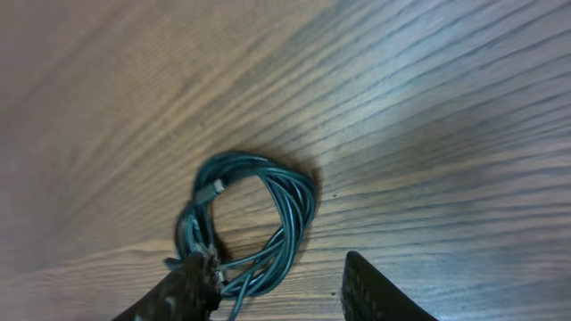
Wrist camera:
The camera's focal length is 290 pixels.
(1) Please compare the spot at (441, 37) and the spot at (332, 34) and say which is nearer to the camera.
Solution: The spot at (441, 37).
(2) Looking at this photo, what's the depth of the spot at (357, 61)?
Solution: Roughly 17.7cm.
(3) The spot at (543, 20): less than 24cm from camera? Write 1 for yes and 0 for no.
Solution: 1
